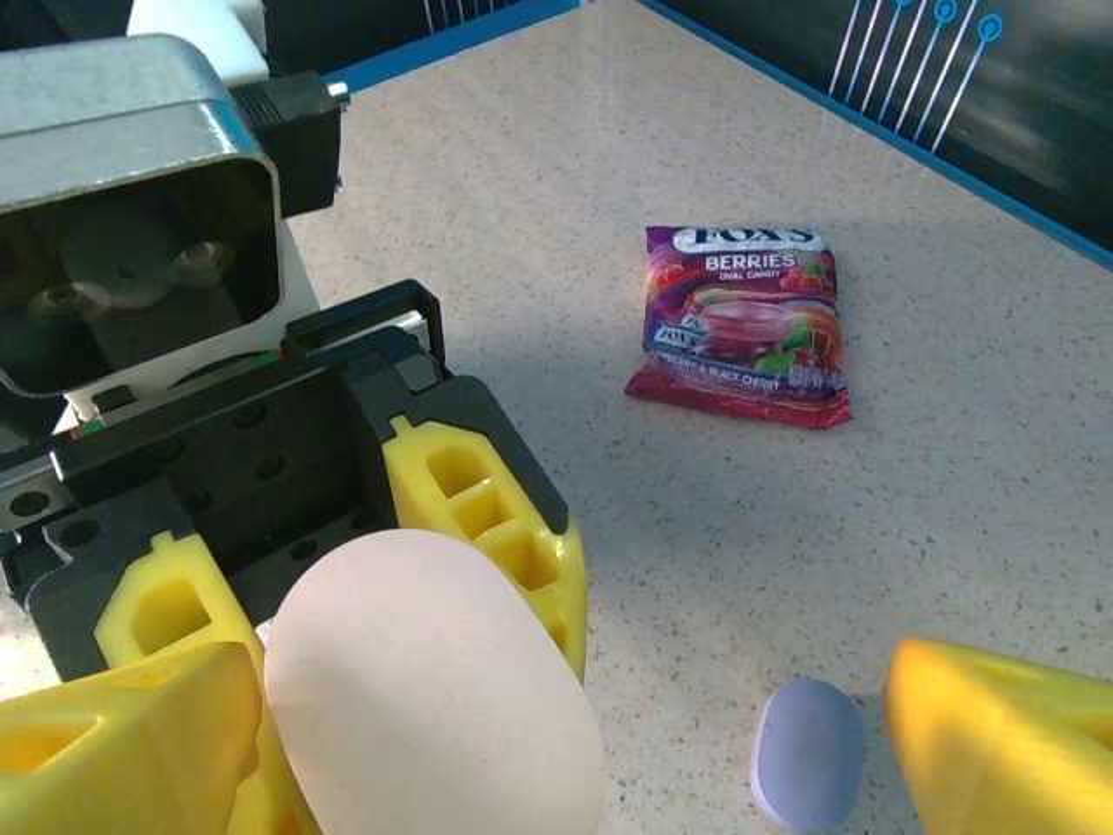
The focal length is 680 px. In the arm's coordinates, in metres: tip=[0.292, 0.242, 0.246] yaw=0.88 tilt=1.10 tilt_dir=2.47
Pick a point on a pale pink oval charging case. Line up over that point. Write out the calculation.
Pale pink oval charging case: at (437, 688)
Where the gripper would land: (570, 694)
Error right in the picture ~ -0.019 m
Error up in the picture ~ 0.000 m
Picture right, in the arm's axes = (cos(yaw), sin(yaw)) = (cos(0.88), sin(0.88)) = (0.637, 0.771)
Picture up, in the arm's axes = (-sin(yaw), cos(yaw)) = (-0.771, 0.637)
Move = error right * picture right + error up * picture up = -0.019 * (0.637, 0.771) + 0.000 * (-0.771, 0.637) = (-0.012, -0.015) m
New position = tip + move = (0.292, 0.242) + (-0.012, -0.015) = (0.280, 0.227) m
Length of the move = sqrt((-0.012)**2 + (-0.015)**2) = 0.019 m
Lined up already (within 0.02 m)? 0.019 < 0.02, so yes
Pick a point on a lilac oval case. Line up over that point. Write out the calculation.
Lilac oval case: at (809, 752)
Where the gripper would land: (570, 694)
Error right in the picture ~ 0.091 m
Error up in the picture ~ 0.028 m (measured parallel to the ground, though from here the point appears below the landing spot)
Picture right, in the arm's axes = (cos(yaw), sin(yaw)) = (cos(0.88), sin(0.88)) = (0.637, 0.771)
Picture up, in the arm's axes = (-sin(yaw), cos(yaw)) = (-0.771, 0.637)
Move = error right * picture right + error up * picture up = 0.091 * (0.637, 0.771) + 0.028 * (-0.771, 0.637) = (0.036, 0.088) m
New position = tip + move = (0.292, 0.242) + (0.036, 0.088) = (0.328, 0.330) m
Length of the move = sqrt(0.036**2 + 0.088**2) = 0.095 m
Lined up already (within 0.02 m)? 0.095 >= 0.02, so no
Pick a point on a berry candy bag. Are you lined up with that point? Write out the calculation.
Berry candy bag: at (739, 322)
Where the gripper would land: (570, 694)
Error right in the picture ~ 0.095 m
Error up in the picture ~ 0.254 m
Picture right, in the arm's axes = (cos(yaw), sin(yaw)) = (cos(0.88), sin(0.88)) = (0.637, 0.771)
Picture up, in the arm's axes = (-sin(yaw), cos(yaw)) = (-0.771, 0.637)
Move = error right * picture right + error up * picture up = 0.095 * (0.637, 0.771) + 0.254 * (-0.771, 0.637) = (-0.135, 0.235) m
New position = tip + move = (0.292, 0.242) + (-0.135, 0.235) = (0.157, 0.477) m
Length of the move = sqrt((-0.135)**2 + 0.235**2) = 0.271 m
Lined up (within 0.02 m)? 0.271 >= 0.02, so no
